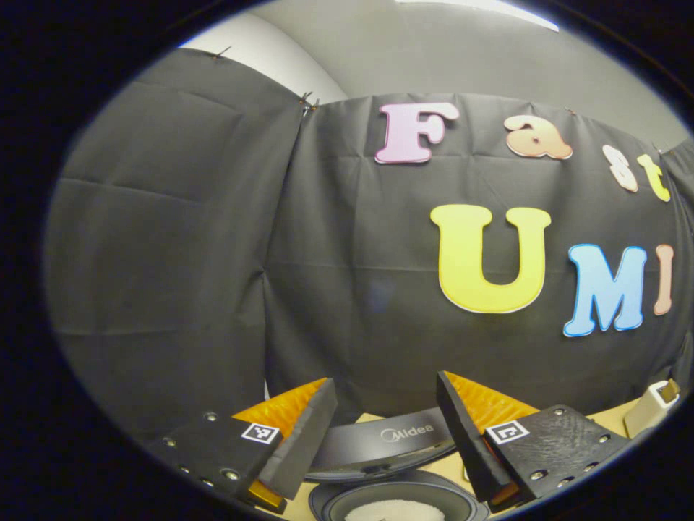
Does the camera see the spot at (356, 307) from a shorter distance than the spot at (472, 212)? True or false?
False.
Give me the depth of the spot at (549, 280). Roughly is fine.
~0.45 m.
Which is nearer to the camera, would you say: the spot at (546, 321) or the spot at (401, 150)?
The spot at (546, 321).
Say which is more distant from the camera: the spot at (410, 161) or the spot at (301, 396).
The spot at (410, 161).
